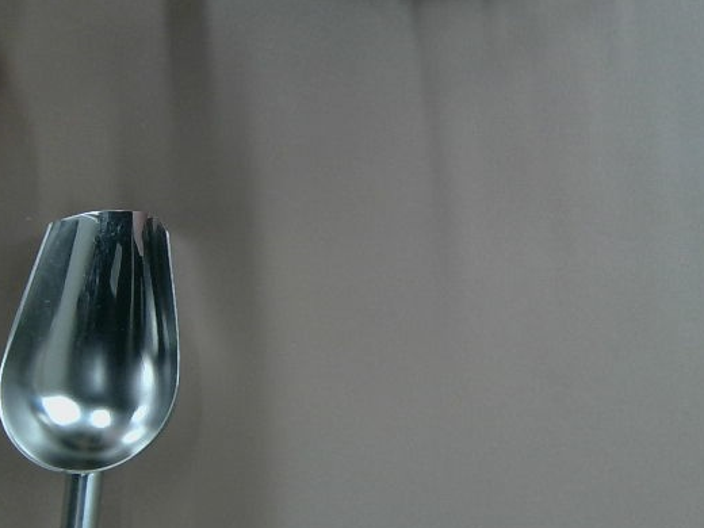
Depth estimate for the spot at (153,433), please. (in millimetres) Answer in JSON.
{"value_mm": 347}
Depth estimate for the steel scoop at (91,358), please. (in millimetres) Answer in JSON.
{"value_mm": 345}
Depth estimate for the spot at (149,386), please. (in millimetres) Answer in JSON.
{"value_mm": 349}
Depth estimate for the spot at (88,345), please. (in millimetres) Answer in JSON.
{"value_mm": 346}
Depth estimate for the spot at (64,159), please. (in millimetres) Answer in JSON.
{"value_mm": 382}
Depth estimate for the spot at (488,211), please. (in millimetres) Answer in JSON.
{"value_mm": 371}
